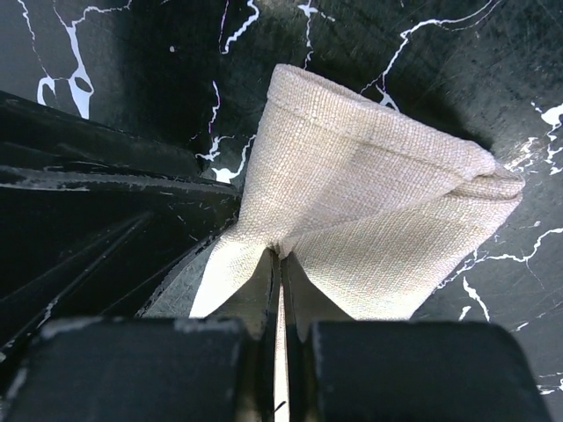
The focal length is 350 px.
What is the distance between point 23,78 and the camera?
0.460ft

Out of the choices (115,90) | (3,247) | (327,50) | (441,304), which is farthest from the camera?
(441,304)

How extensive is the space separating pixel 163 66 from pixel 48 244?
76mm

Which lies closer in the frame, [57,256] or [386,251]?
[57,256]

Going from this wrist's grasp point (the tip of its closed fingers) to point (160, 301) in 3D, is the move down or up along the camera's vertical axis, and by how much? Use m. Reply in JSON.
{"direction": "down", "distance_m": 0.031}

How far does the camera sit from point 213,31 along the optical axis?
0.375 feet

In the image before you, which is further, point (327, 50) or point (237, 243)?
point (237, 243)

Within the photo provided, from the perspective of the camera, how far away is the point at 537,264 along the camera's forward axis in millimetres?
133

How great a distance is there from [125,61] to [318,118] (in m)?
0.08

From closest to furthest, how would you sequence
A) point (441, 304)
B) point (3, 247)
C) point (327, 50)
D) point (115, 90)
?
point (3, 247), point (327, 50), point (115, 90), point (441, 304)

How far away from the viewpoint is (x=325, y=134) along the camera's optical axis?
10.7cm

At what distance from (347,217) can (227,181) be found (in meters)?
0.05

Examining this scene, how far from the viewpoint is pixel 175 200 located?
0.335ft

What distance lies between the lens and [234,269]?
145mm

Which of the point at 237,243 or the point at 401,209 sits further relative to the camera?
the point at 237,243

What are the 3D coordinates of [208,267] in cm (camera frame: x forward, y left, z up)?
(15.3, 3.4, -2.3)

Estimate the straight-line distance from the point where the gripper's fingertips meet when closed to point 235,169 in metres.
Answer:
0.04

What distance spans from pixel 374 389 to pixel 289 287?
0.07 m

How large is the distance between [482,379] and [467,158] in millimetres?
83

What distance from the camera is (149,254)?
0.334 feet

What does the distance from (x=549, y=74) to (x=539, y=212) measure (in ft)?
0.16

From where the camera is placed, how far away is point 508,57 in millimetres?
100

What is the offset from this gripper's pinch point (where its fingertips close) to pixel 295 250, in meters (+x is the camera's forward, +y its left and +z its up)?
(-0.016, -0.006, 0.006)

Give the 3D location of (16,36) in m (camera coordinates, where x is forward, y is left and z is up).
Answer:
(0.131, 0.103, 0.068)

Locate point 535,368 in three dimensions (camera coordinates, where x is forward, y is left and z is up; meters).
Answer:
(0.162, -0.119, -0.073)

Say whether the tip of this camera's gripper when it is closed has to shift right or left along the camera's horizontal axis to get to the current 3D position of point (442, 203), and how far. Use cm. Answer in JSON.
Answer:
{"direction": "right", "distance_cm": 5.1}

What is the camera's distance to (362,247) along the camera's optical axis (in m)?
0.12
